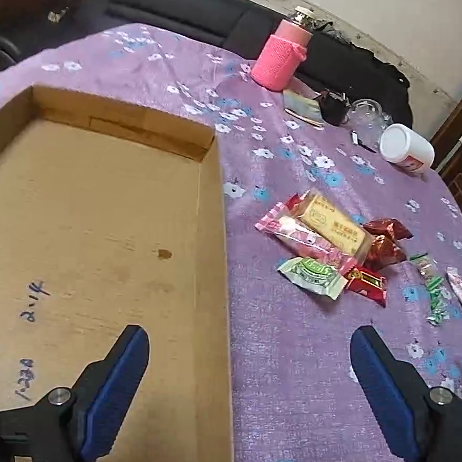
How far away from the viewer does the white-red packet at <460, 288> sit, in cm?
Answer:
39.9 centimeters.
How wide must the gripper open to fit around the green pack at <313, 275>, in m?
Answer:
0.028 meters.
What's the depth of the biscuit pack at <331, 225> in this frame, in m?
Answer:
0.313 meters.
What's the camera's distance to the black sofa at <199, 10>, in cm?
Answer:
121.1 centimeters.
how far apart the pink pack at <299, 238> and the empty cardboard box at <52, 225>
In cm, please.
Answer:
20.9 centimeters.
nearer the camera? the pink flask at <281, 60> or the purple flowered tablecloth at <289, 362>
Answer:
The purple flowered tablecloth.
